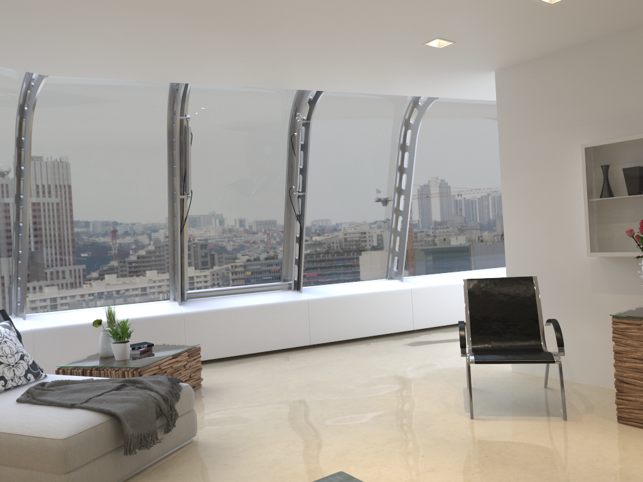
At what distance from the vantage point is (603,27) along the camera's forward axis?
14.2 feet

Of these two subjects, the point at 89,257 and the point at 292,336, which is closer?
the point at 89,257

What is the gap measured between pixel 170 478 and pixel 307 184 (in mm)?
4113

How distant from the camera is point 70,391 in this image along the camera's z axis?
363 centimetres

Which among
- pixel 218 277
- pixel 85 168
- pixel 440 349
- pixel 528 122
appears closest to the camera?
pixel 528 122

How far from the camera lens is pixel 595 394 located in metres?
4.51

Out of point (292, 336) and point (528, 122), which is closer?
point (528, 122)

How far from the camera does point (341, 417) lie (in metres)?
4.33

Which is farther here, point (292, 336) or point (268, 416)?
point (292, 336)

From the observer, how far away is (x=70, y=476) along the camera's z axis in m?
2.98

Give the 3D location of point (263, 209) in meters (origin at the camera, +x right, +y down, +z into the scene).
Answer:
(-0.73, -0.40, 7.01)

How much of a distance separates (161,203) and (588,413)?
481 cm

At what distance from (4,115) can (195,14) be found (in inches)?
118

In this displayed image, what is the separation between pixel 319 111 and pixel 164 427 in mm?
4399

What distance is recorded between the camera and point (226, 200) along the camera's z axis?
678 centimetres

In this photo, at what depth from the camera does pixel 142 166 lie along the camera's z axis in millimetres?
6276

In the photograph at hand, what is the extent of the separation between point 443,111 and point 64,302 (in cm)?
534

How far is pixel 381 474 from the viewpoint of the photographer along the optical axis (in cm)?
325

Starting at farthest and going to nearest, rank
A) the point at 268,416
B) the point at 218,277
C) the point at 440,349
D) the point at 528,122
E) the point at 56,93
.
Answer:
1. the point at 218,277
2. the point at 440,349
3. the point at 56,93
4. the point at 528,122
5. the point at 268,416

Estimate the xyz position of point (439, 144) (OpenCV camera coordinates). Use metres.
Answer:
(1.66, -1.36, 7.83)

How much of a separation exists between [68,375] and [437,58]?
159 inches

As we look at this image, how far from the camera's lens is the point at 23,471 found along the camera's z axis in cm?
308

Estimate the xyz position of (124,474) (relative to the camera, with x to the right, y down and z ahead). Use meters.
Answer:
(-1.18, 1.40, 3.33)
